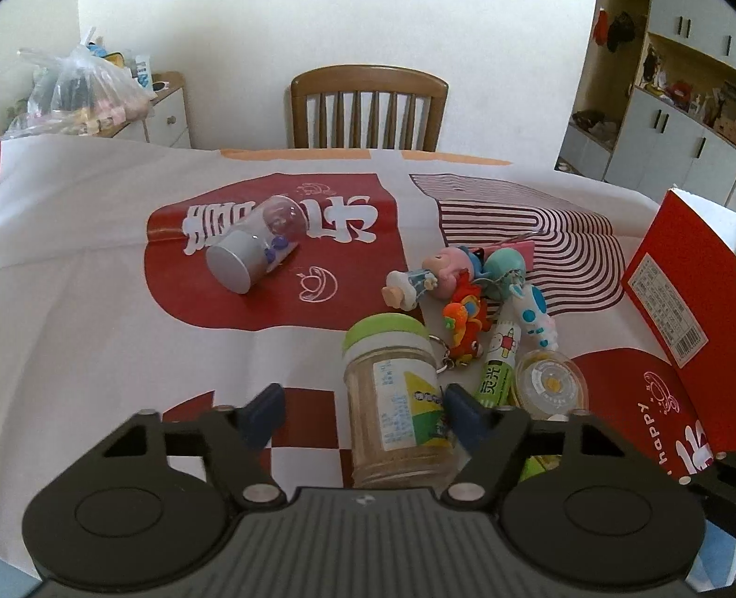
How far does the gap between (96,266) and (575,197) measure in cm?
52.7

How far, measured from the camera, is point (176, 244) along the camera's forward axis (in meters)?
0.252

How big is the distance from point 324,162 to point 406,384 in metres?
0.309

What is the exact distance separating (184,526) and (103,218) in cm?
35.3

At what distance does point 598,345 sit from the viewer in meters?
0.209

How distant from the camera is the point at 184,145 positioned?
2.706 feet

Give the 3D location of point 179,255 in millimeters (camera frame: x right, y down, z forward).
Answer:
(-147, -34, 244)

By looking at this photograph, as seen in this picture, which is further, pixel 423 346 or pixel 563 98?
pixel 563 98

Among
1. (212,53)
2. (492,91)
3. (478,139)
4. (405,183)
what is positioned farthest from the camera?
(478,139)

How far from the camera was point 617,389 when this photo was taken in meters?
0.183

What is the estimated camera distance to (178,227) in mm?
254

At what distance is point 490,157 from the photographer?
42.75 inches

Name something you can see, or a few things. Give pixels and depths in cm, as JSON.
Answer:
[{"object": "jar", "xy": [396, 406], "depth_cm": 13.2}]

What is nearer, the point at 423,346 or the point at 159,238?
the point at 423,346

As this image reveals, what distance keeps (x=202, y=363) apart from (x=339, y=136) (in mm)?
922

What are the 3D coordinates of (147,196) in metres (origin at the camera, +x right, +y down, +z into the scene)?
(-0.230, -0.108, 0.303)

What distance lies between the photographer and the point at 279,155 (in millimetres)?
383

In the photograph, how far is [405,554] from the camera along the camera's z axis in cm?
4.4
